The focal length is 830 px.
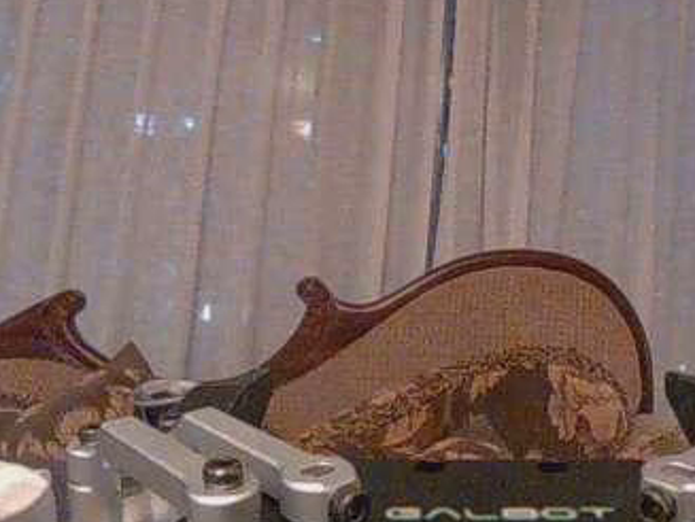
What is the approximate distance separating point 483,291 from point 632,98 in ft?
3.599

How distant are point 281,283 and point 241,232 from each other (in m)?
0.204

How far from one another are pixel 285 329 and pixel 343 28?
98.0 centimetres

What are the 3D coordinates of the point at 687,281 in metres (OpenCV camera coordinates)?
(1.098, 0.067, 2.602)

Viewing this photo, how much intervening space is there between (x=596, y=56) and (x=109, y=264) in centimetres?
169.8

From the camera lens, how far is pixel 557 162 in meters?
2.631

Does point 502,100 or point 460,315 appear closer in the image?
point 460,315

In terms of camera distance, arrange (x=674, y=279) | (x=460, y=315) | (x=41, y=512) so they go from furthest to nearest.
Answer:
(x=674, y=279)
(x=460, y=315)
(x=41, y=512)

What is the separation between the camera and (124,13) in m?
2.689

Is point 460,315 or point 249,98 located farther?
point 249,98

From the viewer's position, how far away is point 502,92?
2657 millimetres

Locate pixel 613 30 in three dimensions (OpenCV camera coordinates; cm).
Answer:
(88.5, -76.9, 265.4)

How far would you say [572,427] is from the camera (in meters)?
1.665

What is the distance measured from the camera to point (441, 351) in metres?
1.903

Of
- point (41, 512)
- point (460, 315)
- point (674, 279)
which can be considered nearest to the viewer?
point (41, 512)

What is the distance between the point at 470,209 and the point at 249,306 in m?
0.760

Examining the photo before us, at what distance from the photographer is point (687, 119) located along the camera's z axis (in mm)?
2626

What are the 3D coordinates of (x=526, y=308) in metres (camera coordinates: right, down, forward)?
(0.420, 0.111, 1.932)

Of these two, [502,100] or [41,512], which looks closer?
[41,512]

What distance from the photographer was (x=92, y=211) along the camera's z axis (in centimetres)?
267.0

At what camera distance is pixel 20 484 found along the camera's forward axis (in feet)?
1.668

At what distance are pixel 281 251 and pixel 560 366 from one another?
1.154 m

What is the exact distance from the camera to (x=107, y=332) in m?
2.654
